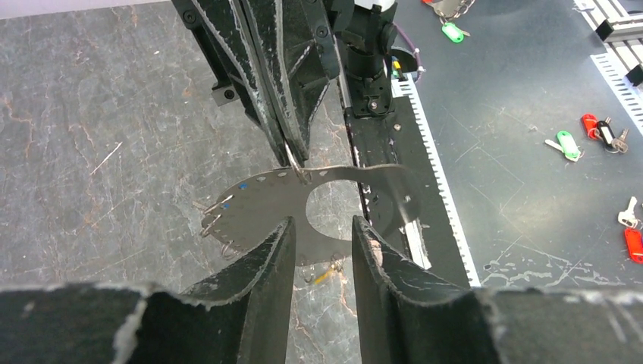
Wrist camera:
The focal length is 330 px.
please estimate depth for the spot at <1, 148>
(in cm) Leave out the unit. 53.1
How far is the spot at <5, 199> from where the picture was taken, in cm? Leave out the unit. 49.2
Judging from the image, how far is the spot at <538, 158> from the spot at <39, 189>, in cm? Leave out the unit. 77.4
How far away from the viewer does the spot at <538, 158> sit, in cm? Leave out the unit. 50.7
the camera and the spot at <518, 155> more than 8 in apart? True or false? True.
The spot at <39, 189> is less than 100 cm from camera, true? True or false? True.
